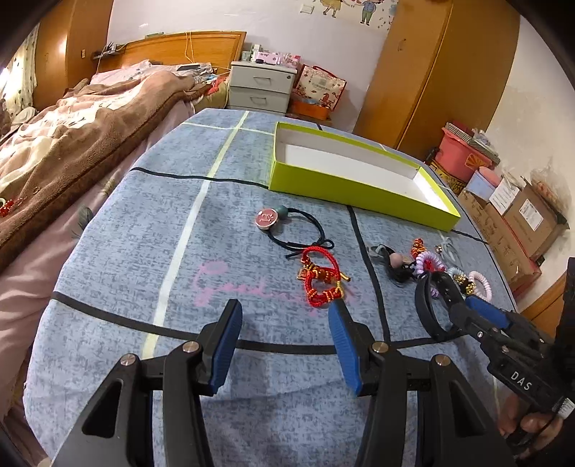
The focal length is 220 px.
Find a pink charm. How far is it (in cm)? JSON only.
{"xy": [266, 218], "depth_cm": 18.6}
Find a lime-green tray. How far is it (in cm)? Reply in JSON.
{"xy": [318, 164], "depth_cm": 28.7}
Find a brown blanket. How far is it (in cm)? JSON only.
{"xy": [120, 114], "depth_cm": 45.3}
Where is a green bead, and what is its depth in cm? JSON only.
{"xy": [282, 211], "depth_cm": 19.4}
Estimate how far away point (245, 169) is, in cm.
24.0
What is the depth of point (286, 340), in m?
0.126
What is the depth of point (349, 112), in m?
1.549
